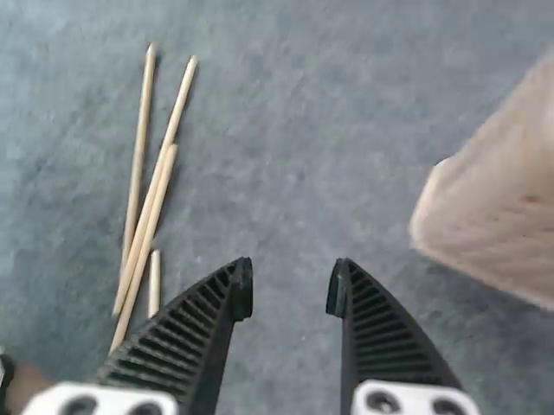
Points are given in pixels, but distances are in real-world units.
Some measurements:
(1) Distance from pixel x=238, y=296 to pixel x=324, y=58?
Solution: 0.238 meters
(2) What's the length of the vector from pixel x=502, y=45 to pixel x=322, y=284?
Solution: 0.228 meters
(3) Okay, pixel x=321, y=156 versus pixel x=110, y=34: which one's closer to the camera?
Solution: Pixel x=321, y=156
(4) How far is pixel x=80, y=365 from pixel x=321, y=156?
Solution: 0.209 meters
